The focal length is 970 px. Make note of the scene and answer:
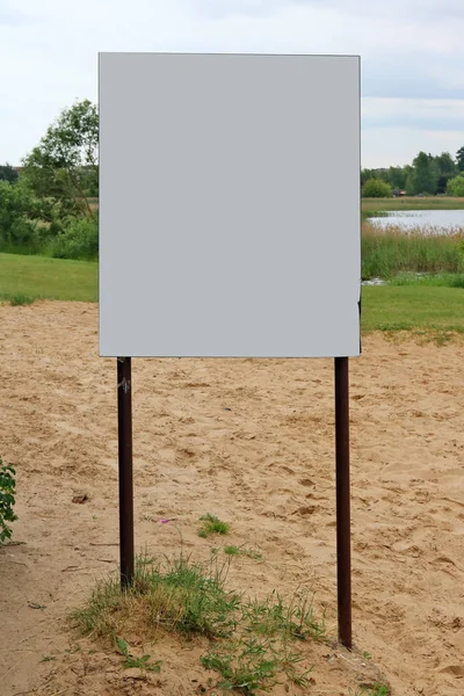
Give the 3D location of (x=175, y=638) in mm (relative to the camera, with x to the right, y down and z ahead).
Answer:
(-195, 1008, 3354)

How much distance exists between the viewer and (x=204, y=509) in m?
5.22

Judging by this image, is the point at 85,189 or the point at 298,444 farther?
the point at 85,189

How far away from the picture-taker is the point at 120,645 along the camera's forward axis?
3.25 m

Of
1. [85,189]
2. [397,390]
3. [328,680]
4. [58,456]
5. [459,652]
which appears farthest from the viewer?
[85,189]

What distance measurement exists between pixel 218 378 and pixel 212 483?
2622 mm

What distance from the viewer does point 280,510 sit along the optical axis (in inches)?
210

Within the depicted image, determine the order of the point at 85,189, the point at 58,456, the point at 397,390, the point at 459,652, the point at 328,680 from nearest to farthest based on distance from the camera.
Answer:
1. the point at 328,680
2. the point at 459,652
3. the point at 58,456
4. the point at 397,390
5. the point at 85,189

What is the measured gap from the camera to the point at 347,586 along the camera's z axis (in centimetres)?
352

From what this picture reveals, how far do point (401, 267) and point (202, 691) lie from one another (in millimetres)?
14662

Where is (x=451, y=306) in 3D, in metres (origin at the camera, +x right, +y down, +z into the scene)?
(2.74, -0.51, 12.06)

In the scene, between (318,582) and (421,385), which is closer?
(318,582)

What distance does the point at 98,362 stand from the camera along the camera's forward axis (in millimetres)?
8500

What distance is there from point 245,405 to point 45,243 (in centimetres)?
1653

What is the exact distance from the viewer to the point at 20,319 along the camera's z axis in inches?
402

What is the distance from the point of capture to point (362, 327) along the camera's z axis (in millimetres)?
10445

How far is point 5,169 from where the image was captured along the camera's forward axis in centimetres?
3947

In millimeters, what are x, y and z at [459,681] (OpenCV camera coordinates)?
(889, 1301, 3771)

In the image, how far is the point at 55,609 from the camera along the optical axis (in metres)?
3.66

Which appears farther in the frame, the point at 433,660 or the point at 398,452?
the point at 398,452

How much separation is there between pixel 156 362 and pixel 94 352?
61cm

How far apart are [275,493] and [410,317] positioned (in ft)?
20.1

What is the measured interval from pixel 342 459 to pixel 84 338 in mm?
6433
